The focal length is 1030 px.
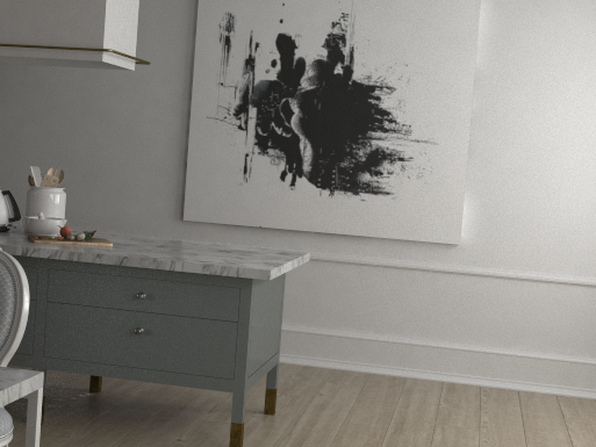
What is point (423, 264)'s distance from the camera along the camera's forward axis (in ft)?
18.5

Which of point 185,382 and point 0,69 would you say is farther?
point 0,69

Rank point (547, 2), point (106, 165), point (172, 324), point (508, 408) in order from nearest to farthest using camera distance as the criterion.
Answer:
point (172, 324), point (508, 408), point (547, 2), point (106, 165)

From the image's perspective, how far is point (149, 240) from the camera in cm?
460

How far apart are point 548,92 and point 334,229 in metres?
1.35

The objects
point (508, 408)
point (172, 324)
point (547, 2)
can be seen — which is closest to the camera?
point (172, 324)

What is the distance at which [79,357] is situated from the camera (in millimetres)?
4024

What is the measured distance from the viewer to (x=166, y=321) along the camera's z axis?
13.0ft

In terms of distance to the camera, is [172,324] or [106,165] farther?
[106,165]

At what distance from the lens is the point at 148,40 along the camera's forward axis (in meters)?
5.84

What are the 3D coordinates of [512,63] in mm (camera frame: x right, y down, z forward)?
(1134, -848, 5496)

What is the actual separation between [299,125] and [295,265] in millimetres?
1553

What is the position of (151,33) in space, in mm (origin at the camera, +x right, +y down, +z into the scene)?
(-836, -1087, 5837)

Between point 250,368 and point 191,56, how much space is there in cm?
240

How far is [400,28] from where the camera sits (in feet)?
18.2

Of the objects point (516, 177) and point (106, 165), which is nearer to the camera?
point (516, 177)

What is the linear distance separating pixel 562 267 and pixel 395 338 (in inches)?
38.0

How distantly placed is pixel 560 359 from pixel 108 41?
2903 mm

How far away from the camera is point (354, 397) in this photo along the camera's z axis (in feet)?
16.5

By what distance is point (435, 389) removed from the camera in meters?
5.38

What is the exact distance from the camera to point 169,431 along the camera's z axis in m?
4.16

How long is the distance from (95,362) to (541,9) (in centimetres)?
302

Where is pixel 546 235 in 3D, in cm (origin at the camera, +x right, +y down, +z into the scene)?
(131, 6, 551)
